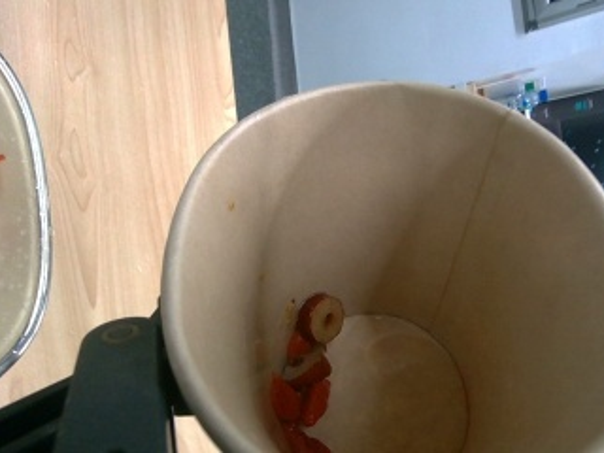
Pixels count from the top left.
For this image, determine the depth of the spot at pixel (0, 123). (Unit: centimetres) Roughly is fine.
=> Approx. 17 centimetres
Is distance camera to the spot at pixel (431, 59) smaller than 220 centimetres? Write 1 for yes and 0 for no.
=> 1
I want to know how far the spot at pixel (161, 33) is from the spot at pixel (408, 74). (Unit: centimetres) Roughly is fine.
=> Approx. 115 centimetres
